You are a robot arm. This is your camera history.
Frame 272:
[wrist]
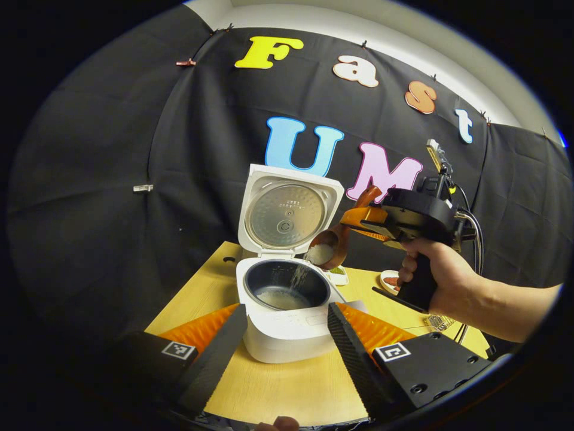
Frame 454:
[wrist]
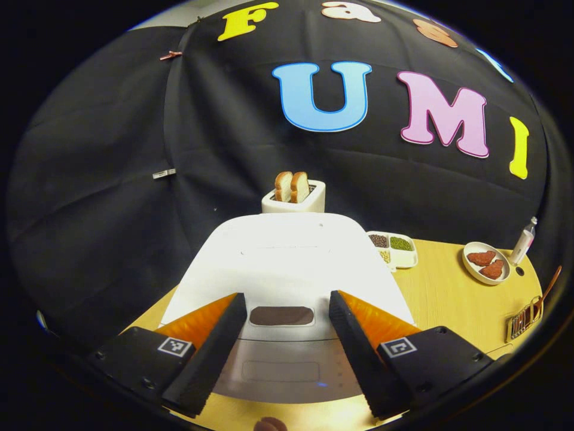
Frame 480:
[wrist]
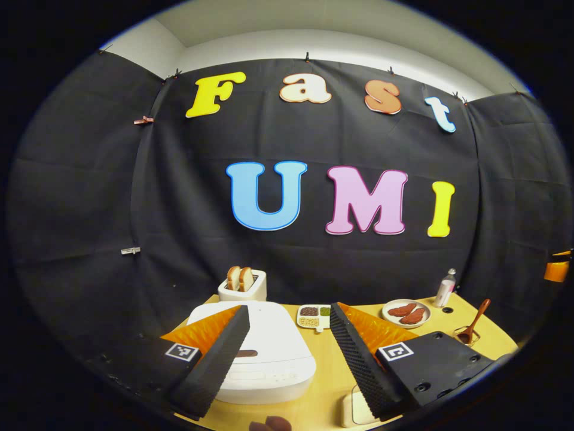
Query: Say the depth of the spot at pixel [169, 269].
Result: around 76.7 cm
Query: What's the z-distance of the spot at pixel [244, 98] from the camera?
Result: around 71.9 cm
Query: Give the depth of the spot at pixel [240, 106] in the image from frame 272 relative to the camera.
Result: around 68.2 cm
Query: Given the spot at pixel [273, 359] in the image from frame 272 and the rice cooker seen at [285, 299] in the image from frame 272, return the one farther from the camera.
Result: the rice cooker seen at [285, 299] in the image from frame 272
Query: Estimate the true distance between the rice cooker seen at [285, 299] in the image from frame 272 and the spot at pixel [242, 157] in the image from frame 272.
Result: around 63.3 cm
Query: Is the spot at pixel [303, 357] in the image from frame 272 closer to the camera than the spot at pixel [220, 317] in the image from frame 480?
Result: no
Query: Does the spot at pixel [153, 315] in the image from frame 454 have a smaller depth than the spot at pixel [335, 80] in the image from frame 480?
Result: yes
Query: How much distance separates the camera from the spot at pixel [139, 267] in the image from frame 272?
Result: around 70.4 cm
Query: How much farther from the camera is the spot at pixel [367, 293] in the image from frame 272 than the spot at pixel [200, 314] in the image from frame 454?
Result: 53.2 cm
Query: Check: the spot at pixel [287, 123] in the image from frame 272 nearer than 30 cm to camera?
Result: no
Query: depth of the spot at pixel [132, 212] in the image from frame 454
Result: around 58.9 cm
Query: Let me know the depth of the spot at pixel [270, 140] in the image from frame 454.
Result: around 60.6 cm
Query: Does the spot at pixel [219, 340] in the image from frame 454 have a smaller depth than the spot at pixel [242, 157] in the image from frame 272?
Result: yes
